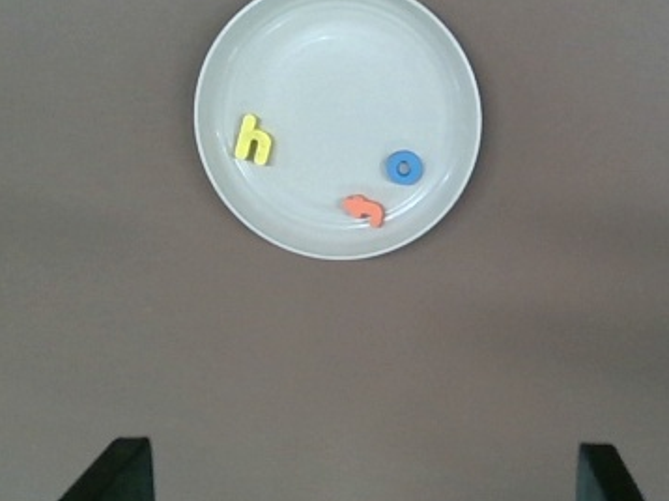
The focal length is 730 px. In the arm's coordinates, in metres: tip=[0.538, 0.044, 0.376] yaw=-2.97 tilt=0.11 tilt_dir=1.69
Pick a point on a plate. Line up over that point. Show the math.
Plate: at (337, 103)
Going straight down, the gripper lands at: (401, 163)
Gap right in the image ≈ -0.045 m
Gap up in the image ≈ 0.043 m
Image right, in the arm's axes = (cos(yaw), sin(yaw)) = (cos(-2.97), sin(-2.97)) = (-0.985, -0.171)
Image up, in the arm's axes = (-sin(yaw), cos(yaw)) = (0.171, -0.985)
Move = gap right × image right + gap up × image up = -0.045 × (-0.985, -0.171) + 0.043 × (0.171, -0.985) = (0.052, -0.035) m
New position = tip + move = (0.538, 0.044) + (0.052, -0.035) = (0.590, 0.009) m
Distance to move = √(0.052² + (-0.035)²) = 0.063 m
Already lined up (within 0.02 m)? 0.063 ≥ 0.02, so no
